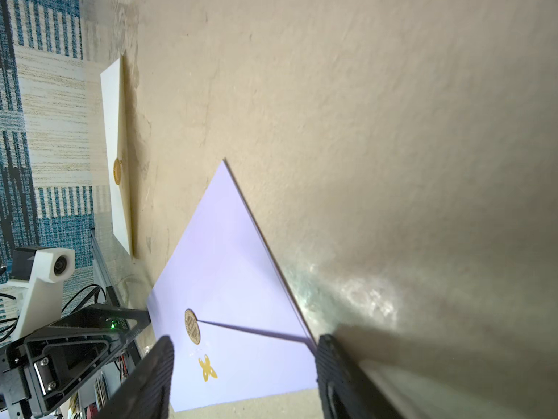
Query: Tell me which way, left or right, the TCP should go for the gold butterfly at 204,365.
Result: The answer is left.
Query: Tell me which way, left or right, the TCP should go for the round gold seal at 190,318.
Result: The answer is left.
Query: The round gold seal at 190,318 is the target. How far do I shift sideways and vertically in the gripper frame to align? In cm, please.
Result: The gripper should go 4.5 centimeters left and 6.9 centimeters down.
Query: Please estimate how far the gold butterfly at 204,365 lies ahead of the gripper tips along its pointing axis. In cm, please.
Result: Estimated 5.6 centimeters.
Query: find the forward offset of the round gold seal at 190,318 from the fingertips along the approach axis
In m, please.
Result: About 0.079 meters.
